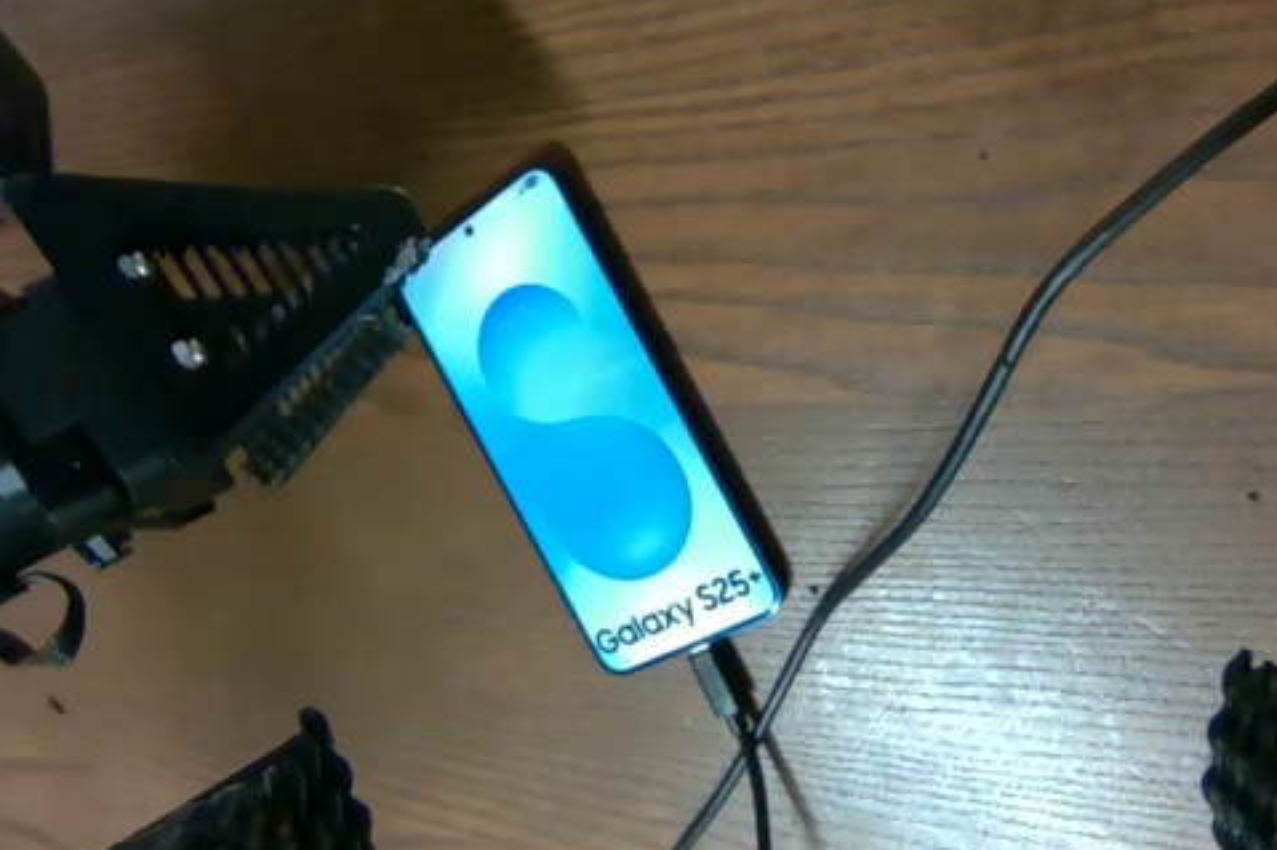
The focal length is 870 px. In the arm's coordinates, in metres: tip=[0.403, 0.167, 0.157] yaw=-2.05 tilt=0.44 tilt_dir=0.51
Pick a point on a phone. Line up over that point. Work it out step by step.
Phone: pixel (529, 305)
Going straight down, the gripper lands at: (972, 487)
Gap right in the image ≈ -0.138 m
Gap up in the image ≈ 0.050 m
Image right, in the arm's axes = (cos(yaw), sin(yaw)) = (cos(-2.05), sin(-2.05)) = (-0.461, -0.887)
Image up, in the arm's axes = (-sin(yaw), cos(yaw)) = (0.887, -0.461)
Move = gap right × image right + gap up × image up = -0.138 × (-0.461, -0.887) + 0.050 × (0.887, -0.461) = (0.108, 0.099) m
Target = tip + move = (0.403, 0.167) + (0.108, 0.099) = (0.511, 0.266) m
Distance to move = √(0.108² + 0.099²) = 0.147 m
Lined up to begin with (within 0.02 m)? 0.147 ≥ 0.02, so no
